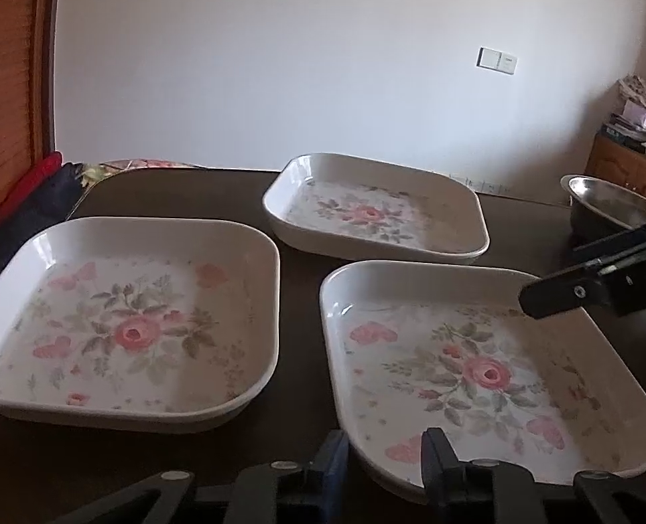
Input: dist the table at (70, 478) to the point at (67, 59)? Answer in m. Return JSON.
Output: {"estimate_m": 2.094}
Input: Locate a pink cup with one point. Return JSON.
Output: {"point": null}
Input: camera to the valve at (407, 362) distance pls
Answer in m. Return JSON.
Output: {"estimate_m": null}
